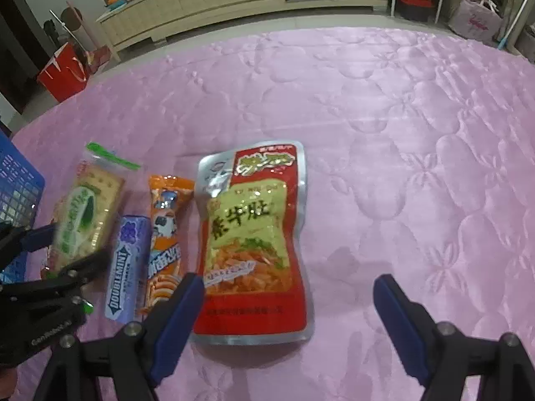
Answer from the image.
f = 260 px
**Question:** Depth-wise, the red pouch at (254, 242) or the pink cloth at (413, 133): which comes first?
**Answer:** the red pouch

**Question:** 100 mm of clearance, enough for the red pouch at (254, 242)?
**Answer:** yes

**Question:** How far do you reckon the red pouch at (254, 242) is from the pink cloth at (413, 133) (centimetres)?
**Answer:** about 15.0 cm

